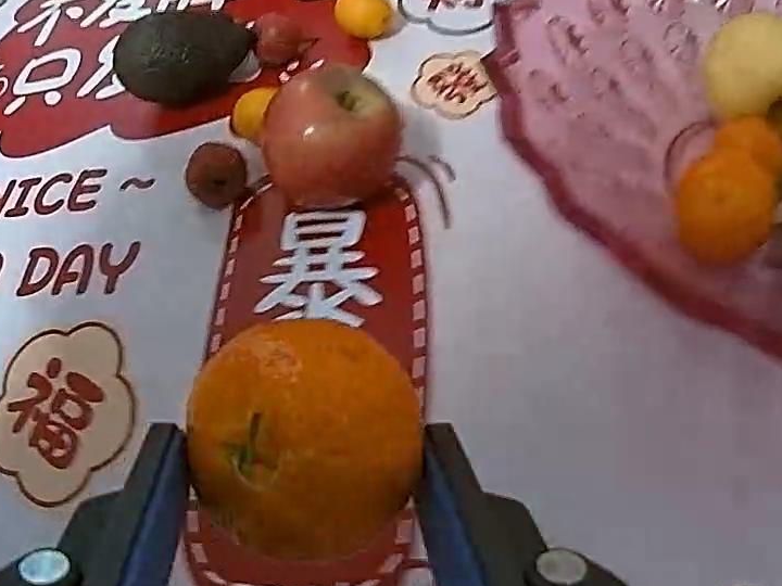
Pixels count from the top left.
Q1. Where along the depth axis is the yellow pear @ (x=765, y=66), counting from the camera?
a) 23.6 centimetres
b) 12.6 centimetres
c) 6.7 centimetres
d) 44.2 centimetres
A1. a

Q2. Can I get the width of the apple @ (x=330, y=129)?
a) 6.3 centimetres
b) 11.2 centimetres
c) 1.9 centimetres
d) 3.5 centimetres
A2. a

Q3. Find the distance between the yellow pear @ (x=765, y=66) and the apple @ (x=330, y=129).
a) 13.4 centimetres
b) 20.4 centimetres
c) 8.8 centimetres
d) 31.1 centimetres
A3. b

